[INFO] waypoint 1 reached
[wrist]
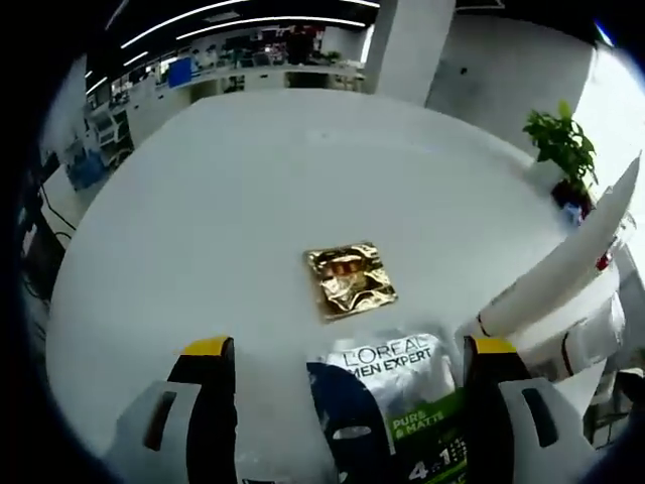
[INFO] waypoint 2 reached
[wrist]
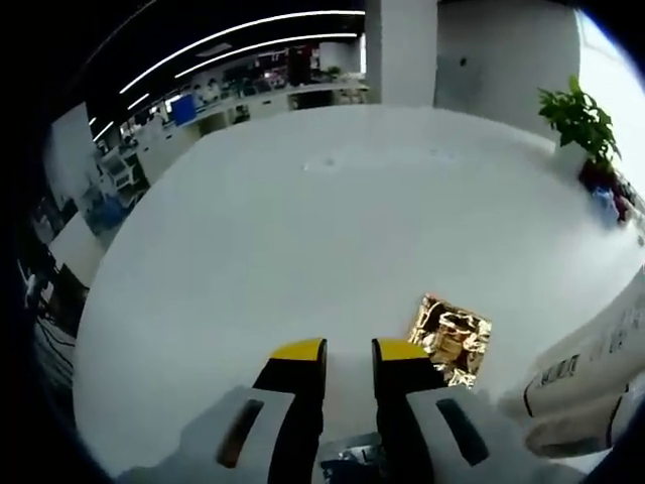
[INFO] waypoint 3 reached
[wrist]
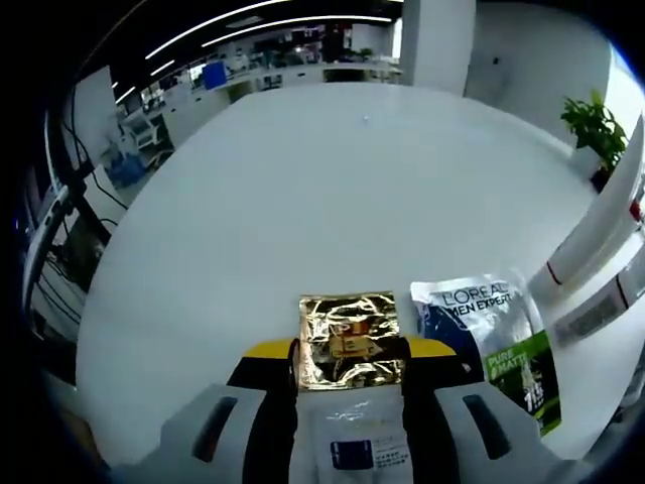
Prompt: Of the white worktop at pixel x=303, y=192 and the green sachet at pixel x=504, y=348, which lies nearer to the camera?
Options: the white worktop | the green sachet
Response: the green sachet

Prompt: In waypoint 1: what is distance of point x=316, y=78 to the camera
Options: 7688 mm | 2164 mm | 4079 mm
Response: 2164 mm

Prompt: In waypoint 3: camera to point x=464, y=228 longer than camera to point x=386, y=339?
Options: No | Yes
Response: Yes

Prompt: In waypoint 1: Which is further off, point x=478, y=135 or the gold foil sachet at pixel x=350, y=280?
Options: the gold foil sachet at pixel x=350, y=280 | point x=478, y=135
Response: point x=478, y=135

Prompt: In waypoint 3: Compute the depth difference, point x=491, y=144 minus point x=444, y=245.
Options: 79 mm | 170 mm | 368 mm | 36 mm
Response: 170 mm

